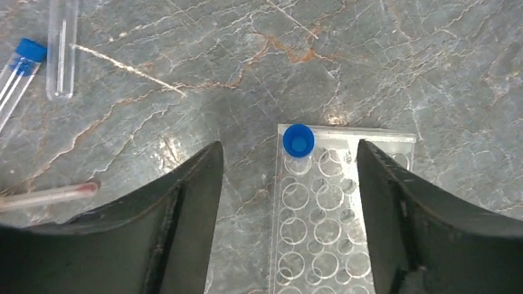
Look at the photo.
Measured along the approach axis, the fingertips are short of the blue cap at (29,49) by 6.4 centimeters.
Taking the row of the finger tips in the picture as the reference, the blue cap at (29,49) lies above it.
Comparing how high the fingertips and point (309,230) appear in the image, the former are higher.
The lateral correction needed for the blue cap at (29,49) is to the left.
